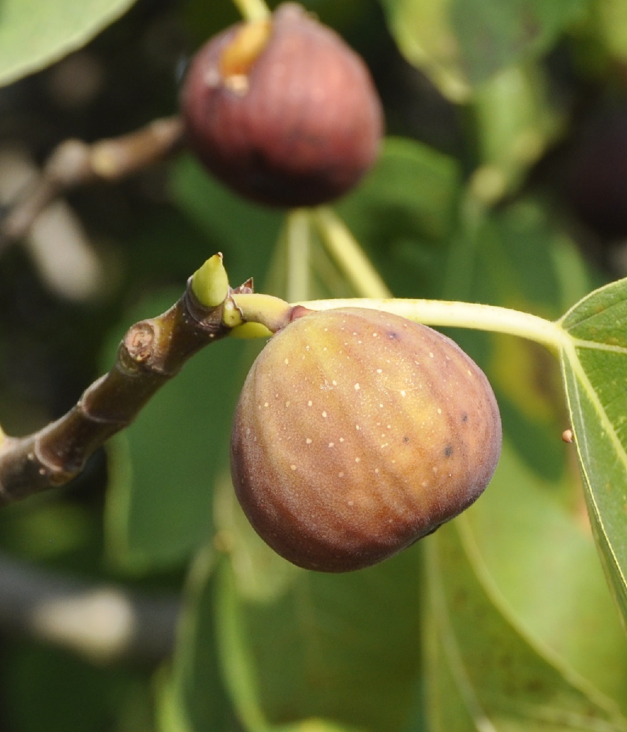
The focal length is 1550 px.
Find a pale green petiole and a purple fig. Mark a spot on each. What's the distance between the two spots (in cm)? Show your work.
Pale green petiole: at (432, 314), depth ≈ 25.6 cm
Purple fig: at (360, 437), depth ≈ 24.5 cm
Gap across the image ≈ 2.3 cm
Depth gap = 25.6 - 24.5 = 1.1 cm
Straight-line distance = sqrt(gap across the image^2 + depth gap^2) = sqrt(2.3^2 + 1.1^2) = 2.5 cm
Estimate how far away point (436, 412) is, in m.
0.25
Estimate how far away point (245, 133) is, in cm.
32.9
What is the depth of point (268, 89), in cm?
32.8
